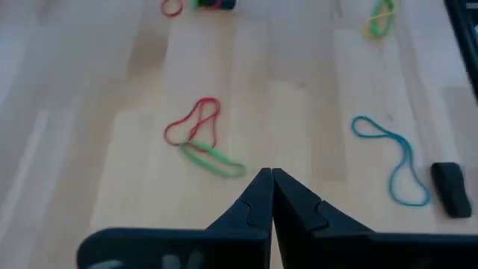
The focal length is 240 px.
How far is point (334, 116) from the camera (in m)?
0.307
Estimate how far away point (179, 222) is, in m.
0.258
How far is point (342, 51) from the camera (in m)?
0.342
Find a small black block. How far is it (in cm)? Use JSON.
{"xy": [447, 175], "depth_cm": 26.7}
